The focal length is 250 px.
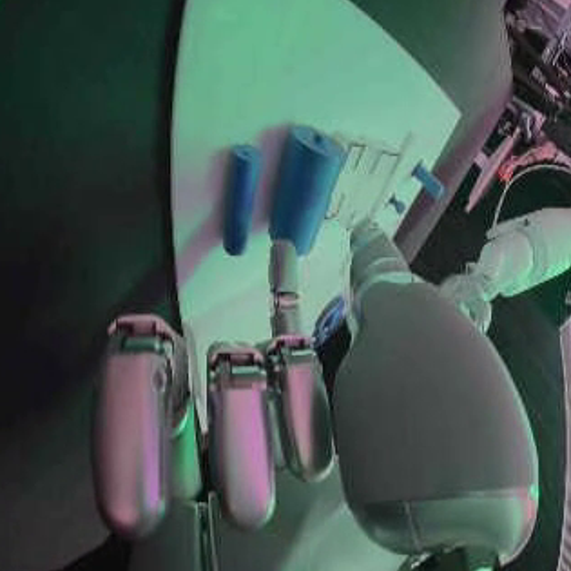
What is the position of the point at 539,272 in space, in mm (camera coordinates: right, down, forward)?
(475, -36, 300)

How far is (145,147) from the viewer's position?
0.09 meters

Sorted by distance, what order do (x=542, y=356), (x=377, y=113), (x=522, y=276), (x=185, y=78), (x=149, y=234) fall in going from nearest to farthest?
(x=185, y=78)
(x=149, y=234)
(x=377, y=113)
(x=522, y=276)
(x=542, y=356)

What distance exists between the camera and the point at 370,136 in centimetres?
17.9

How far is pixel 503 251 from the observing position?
0.33 meters

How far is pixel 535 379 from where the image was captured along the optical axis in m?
1.21

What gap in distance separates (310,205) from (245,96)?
5.6cm

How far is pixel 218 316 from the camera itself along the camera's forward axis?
0.19m

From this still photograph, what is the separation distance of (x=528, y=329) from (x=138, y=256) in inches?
105.43

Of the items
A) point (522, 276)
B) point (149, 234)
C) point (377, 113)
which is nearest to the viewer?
point (149, 234)

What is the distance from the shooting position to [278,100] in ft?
0.37

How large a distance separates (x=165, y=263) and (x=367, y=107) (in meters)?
0.16

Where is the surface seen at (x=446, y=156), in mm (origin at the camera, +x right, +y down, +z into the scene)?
(270, -190, 345)

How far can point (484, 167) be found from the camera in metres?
1.23

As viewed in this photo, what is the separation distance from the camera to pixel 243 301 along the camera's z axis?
199mm

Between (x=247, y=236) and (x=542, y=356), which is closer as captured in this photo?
(x=247, y=236)

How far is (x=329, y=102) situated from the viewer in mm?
132

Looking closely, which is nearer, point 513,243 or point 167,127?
point 167,127

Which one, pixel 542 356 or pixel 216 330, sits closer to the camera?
pixel 216 330

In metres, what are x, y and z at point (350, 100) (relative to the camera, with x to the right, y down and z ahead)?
(0.038, -0.098, 0.141)

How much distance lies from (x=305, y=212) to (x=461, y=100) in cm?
30.1

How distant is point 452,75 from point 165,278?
307 millimetres

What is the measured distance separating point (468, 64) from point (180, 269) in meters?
0.34
